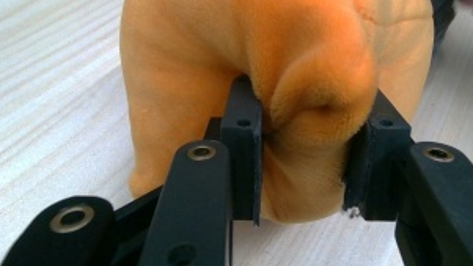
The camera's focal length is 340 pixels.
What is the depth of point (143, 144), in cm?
11.8
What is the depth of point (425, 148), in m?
0.072
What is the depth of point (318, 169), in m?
0.089
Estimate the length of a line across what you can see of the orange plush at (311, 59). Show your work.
Actual size ~ 10.1 cm
Edge pixels: (121, 59), (429, 59)
Size in the image = 429 - 121 = 308 px
